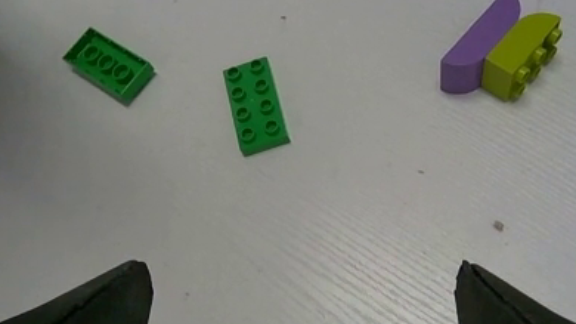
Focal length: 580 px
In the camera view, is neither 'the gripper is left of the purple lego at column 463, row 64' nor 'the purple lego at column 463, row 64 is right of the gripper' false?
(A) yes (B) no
A
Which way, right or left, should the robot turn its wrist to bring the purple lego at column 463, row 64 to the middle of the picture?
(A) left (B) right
B
